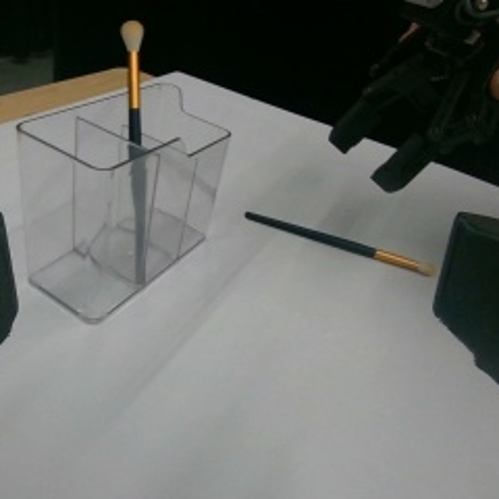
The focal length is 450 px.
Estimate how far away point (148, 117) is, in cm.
30.7
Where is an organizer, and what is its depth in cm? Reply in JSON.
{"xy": [117, 194], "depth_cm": 21.4}
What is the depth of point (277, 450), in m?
0.216
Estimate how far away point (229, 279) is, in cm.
31.2
